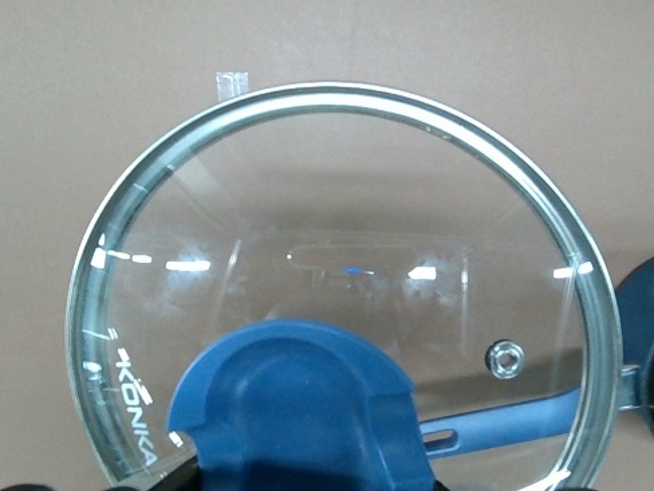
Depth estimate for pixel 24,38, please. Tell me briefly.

The distance from the camera to pixel 24,38 is 40 centimeters.

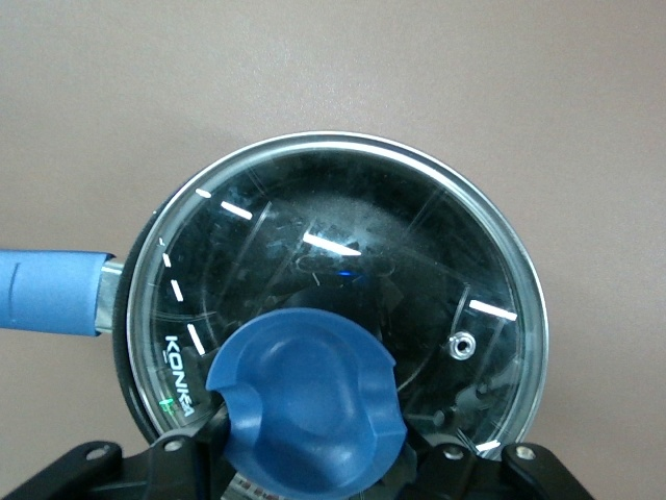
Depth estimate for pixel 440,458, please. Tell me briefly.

The distance from the camera to pixel 440,458 is 11 centimeters.

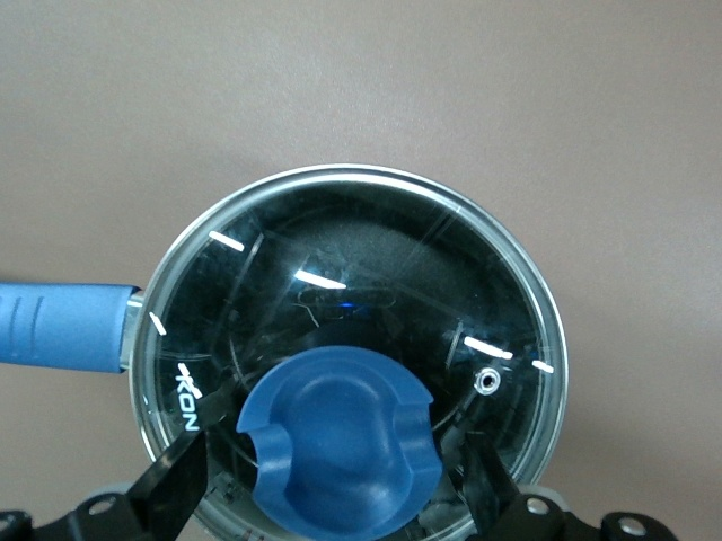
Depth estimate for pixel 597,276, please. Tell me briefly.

The distance from the camera to pixel 597,276 is 25 centimeters.

